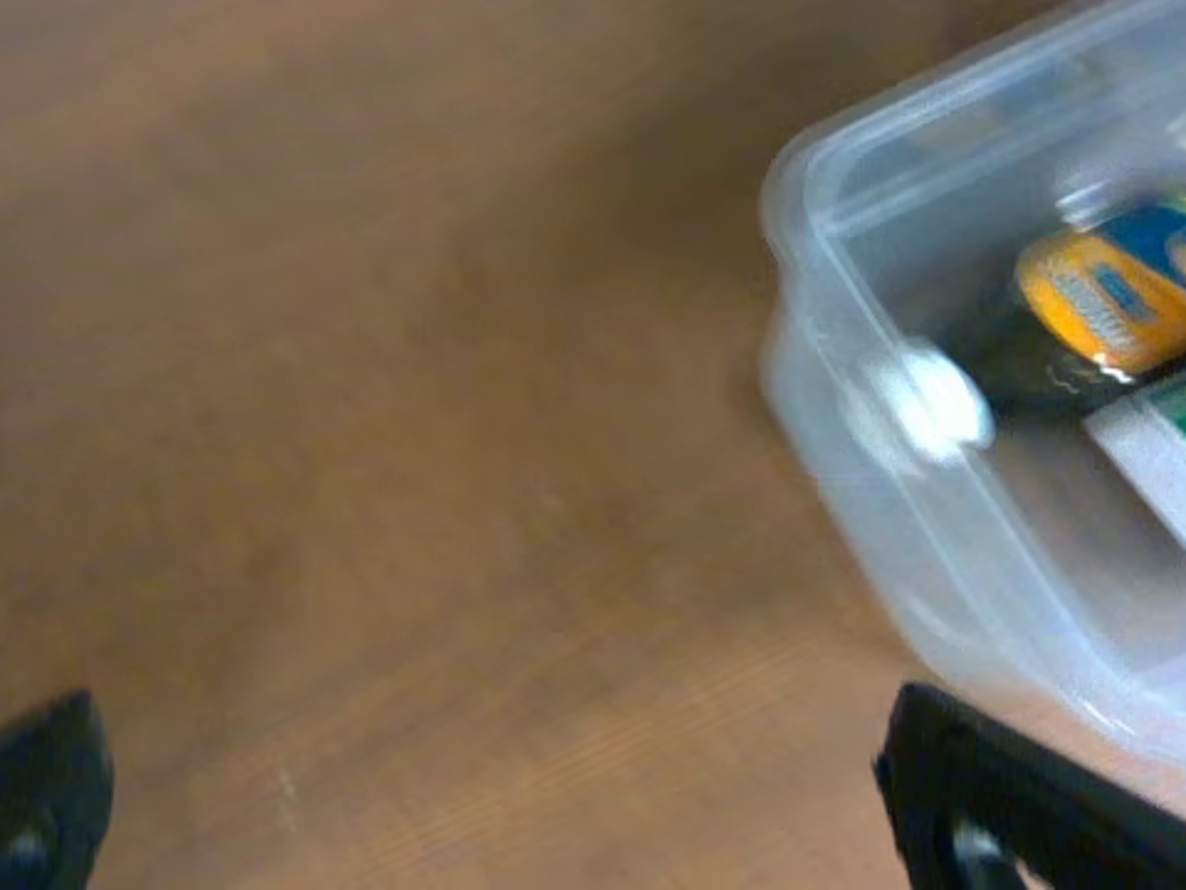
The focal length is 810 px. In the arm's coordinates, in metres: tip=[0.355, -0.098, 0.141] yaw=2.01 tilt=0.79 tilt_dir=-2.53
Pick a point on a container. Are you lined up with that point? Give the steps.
Container: at (1041, 584)
Where the gripper would land, going straight down: (583, 718)
Offset right in the picture ≈ 0.091 m
Offset up in the picture ≈ 0.024 m
Picture right, in the arm's axes = (cos(yaw), sin(yaw)) = (cos(2.01), sin(2.01)) = (-0.425, 0.905)
Picture up, in the arm's axes = (-sin(yaw), cos(yaw)) = (-0.905, -0.425)
Move = offset right · picture right + offset up · picture up = 0.091 · (-0.425, 0.905) + 0.024 · (-0.905, -0.425) = (-0.060, 0.072) m
Target = tip + move = (0.355, -0.098) + (-0.060, 0.072) = (0.295, -0.026) m
Distance to move = √((-0.060)² + 0.072²) = 0.094 m
Lined up (within 0.02 m)? 0.094 ≥ 0.02, so no
